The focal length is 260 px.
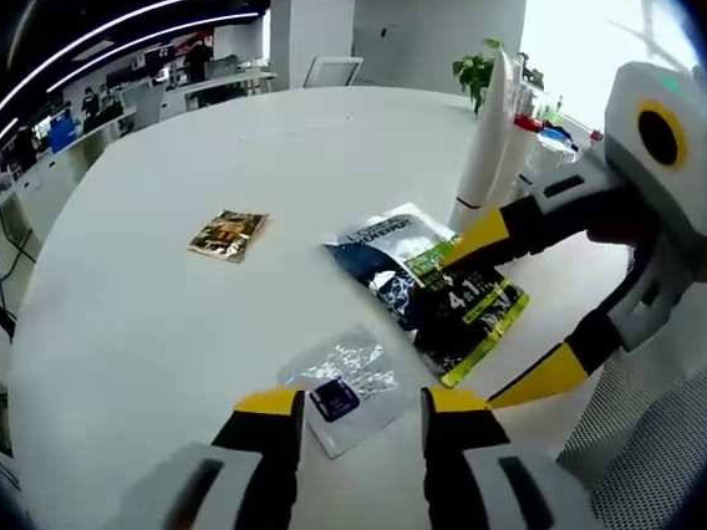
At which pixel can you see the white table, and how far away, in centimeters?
(133,309), 16.4 centimeters

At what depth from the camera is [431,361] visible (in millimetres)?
158

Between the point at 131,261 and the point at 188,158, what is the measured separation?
26.1 centimetres

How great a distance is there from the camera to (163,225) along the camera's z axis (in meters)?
0.241

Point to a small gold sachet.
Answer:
[229, 234]

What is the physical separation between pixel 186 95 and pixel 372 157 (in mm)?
2256

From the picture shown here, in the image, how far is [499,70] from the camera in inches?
5.38

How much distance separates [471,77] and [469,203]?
0.873 m

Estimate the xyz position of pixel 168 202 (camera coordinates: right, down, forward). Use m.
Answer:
(-0.241, -0.084, 0.275)

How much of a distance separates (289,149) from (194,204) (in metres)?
0.181

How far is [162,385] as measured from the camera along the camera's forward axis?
12.8 centimetres

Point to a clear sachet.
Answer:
(347, 383)

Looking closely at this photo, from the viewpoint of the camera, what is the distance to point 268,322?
173mm

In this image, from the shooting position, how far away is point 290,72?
2.091 meters

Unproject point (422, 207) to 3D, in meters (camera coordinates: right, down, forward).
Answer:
(0.078, -0.065, 0.285)

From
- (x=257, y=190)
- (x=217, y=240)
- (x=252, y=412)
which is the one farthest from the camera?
(x=257, y=190)

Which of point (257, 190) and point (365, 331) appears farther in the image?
point (257, 190)

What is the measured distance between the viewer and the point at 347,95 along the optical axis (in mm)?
788

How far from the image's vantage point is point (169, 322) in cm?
16.2

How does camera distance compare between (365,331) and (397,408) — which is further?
(365,331)
